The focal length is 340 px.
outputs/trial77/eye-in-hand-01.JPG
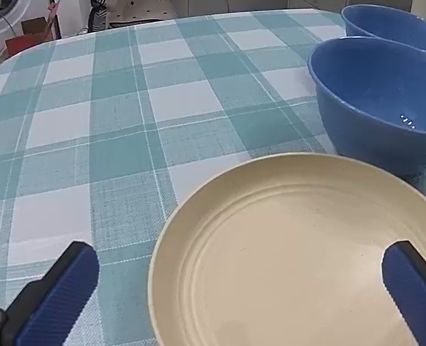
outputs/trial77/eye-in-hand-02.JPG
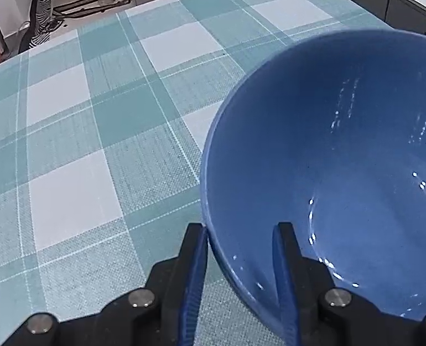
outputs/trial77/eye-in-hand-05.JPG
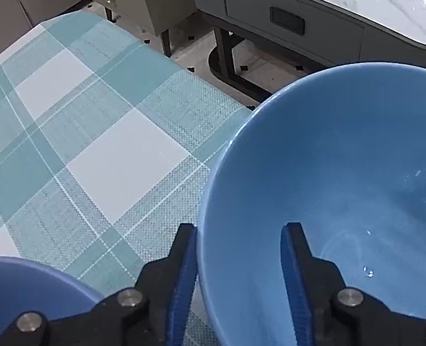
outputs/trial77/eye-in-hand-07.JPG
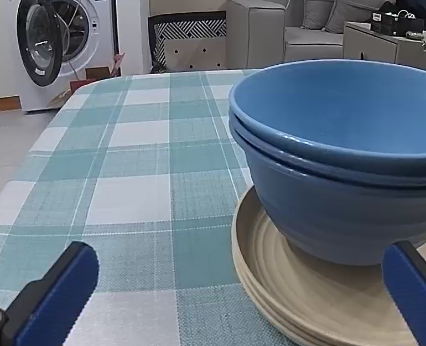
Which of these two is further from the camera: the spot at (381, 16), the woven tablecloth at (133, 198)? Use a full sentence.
Of the spot at (381, 16) and the woven tablecloth at (133, 198), the one farther from the camera is the spot at (381, 16).
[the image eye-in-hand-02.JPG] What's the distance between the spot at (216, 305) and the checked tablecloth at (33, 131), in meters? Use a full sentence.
The direct distance between the spot at (216, 305) and the checked tablecloth at (33, 131) works out to 0.245 metres.
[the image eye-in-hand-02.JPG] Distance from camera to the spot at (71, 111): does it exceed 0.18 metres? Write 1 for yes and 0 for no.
1
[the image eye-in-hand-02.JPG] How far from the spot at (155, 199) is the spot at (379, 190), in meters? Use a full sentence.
From the spot at (379, 190) to the spot at (155, 199) it is 0.154 metres.
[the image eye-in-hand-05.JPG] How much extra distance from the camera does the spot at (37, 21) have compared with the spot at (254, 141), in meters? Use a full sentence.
Measured from the camera, the spot at (37, 21) sits behind the spot at (254, 141) by 0.971 metres.
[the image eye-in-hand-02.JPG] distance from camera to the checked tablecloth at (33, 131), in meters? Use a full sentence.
Measured from the camera, the checked tablecloth at (33, 131) is 0.308 metres away.
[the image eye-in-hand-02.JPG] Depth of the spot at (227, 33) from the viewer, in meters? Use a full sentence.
Looking through the camera, the spot at (227, 33) is about 0.366 metres away.
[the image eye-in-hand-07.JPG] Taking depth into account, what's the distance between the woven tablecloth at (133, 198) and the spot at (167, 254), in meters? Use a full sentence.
The woven tablecloth at (133, 198) and the spot at (167, 254) are 0.083 metres apart.
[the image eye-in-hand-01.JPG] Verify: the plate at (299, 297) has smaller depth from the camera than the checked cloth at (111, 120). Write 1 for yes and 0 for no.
1
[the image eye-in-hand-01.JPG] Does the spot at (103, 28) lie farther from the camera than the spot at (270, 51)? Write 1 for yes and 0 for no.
1
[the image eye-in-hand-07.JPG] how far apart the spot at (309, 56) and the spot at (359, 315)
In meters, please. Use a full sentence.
A straight line from the spot at (309, 56) to the spot at (359, 315) would be 1.553 metres long.
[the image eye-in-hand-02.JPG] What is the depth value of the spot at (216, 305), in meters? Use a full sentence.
The distance between the lens and the spot at (216, 305) is 0.196 metres.
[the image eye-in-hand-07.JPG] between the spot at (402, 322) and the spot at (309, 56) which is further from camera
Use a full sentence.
Measured from the camera, the farther of the spot at (402, 322) and the spot at (309, 56) is the spot at (309, 56).
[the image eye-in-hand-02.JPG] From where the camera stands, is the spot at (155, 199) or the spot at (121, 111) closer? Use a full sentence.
Of the spot at (155, 199) and the spot at (121, 111), the lower depth value goes to the spot at (155, 199).
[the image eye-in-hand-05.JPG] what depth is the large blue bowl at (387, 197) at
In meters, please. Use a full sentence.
The large blue bowl at (387, 197) is at a depth of 0.176 metres.
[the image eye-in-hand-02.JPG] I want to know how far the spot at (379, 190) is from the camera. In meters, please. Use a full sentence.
The z-distance from the camera to the spot at (379, 190) is 0.186 metres.
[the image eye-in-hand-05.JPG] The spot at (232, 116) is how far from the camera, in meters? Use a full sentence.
From where the picture was taken, the spot at (232, 116) is about 0.257 metres away.
